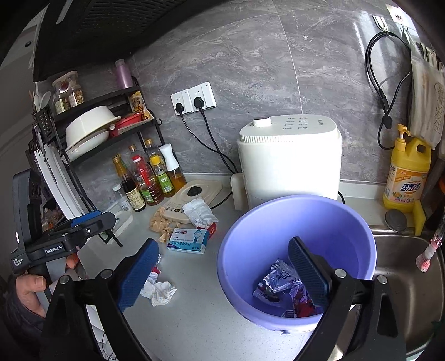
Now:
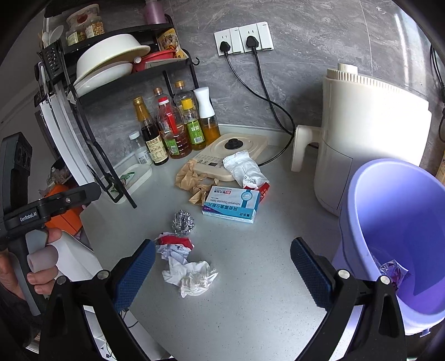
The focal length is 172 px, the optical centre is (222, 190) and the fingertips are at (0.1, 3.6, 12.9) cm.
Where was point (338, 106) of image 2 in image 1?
[246, 162]
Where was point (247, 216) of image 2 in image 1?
[197, 249]
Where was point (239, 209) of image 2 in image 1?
[192, 244]
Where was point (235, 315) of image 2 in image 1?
[188, 318]
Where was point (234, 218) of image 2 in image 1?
[189, 251]
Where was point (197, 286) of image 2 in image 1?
[162, 298]
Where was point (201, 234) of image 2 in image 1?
[166, 263]
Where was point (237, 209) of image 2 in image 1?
[190, 244]
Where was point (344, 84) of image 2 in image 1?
[247, 146]
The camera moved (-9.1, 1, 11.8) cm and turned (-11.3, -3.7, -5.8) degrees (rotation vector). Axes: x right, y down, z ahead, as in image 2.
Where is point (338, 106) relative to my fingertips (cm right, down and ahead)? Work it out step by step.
Same point in image 1: (246, 162)
Lens distortion: too large to triangulate
Depth by eye ≈ 17.3 cm
Right of the camera ≈ 15.9 cm
Down from the camera ≈ -11.5 cm
Offset = (right, down, depth) - fingertips = (15.9, -11.5, 17.3) - (0.1, 3.6, 12.9) = (15.8, -15.1, 4.4) cm
If I closed now, would that point be between the fingertips? no
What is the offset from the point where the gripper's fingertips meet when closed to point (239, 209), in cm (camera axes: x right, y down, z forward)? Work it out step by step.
Same point in image 1: (192, 244)
Lens distortion: too large to triangulate
Depth by eye ≈ 31.8 cm
Right of the camera = (x - centre x) · depth / focal length = (239 - 222) · 31.8 / 172 = 3.1 cm
Down from the camera = (y - centre y) · depth / focal length = (209 - 190) · 31.8 / 172 = 3.5 cm
Offset = (right, down, depth) - fingertips = (3.1, 3.5, 31.8) - (0.1, 3.6, 12.9) = (3.0, -0.1, 18.9) cm
If I closed now, would that point be between the fingertips? no
